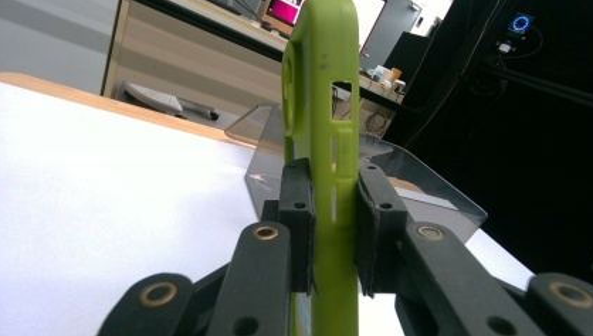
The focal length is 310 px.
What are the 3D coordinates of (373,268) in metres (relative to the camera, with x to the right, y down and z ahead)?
(0.020, 0.026, 0.080)

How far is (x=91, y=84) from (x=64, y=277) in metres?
1.337

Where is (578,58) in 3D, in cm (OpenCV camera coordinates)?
(106.6, -41.4, 114.9)

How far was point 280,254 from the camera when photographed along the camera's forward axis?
6.5 cm

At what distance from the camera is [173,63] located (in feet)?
4.346

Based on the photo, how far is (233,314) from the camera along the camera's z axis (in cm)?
4.9

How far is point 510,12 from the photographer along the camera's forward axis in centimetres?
131.8

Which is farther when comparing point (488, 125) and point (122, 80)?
point (488, 125)

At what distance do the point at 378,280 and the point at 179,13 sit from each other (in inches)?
43.04

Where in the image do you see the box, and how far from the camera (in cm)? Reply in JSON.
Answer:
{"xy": [423, 182], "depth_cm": 41.5}

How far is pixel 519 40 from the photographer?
1.339m

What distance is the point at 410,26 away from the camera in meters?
3.717

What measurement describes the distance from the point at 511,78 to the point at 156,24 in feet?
4.879

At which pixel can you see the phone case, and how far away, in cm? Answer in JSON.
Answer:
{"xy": [331, 139], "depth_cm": 9.0}

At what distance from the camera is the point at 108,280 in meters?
0.190

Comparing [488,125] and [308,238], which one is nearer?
[308,238]

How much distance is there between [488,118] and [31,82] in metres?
1.683

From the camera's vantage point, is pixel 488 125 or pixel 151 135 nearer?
pixel 151 135

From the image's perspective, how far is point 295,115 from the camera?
0.136 m
